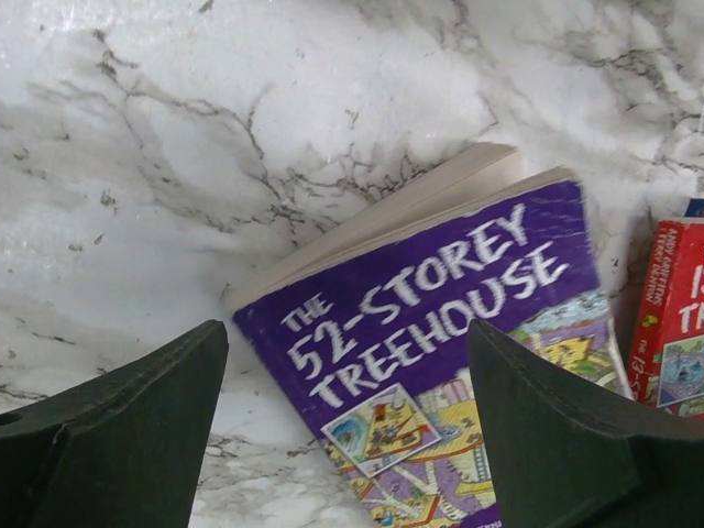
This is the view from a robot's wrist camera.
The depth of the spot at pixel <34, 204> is 0.163 m.
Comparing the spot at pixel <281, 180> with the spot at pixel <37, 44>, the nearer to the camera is the spot at pixel <37, 44>.
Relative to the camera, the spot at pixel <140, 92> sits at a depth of 0.164 m.
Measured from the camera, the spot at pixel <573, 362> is 0.190 m away.
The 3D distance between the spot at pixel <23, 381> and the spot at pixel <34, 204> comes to 0.066 m.
